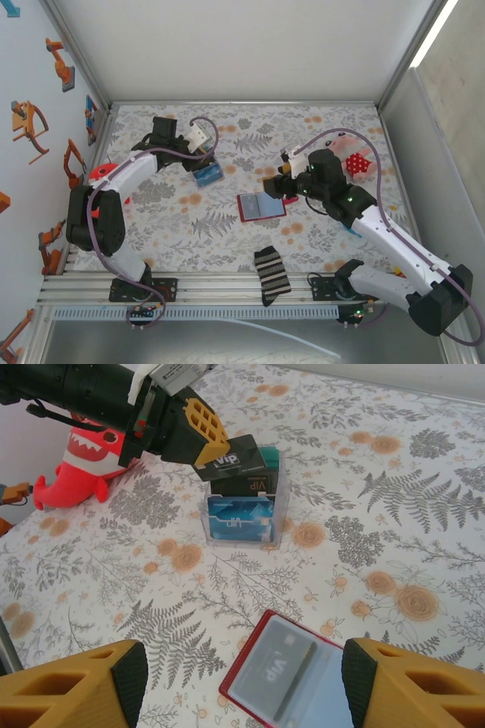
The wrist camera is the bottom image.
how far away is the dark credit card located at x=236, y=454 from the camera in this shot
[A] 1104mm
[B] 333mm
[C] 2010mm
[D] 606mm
B
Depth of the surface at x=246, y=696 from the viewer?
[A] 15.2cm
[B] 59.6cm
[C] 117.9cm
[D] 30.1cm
D
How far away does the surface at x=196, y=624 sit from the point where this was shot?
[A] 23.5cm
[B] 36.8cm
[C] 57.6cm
B
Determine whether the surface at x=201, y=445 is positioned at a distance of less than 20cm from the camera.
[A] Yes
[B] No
B
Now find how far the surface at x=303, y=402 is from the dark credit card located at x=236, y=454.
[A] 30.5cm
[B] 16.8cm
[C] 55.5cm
A
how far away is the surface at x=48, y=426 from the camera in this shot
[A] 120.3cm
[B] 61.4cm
B
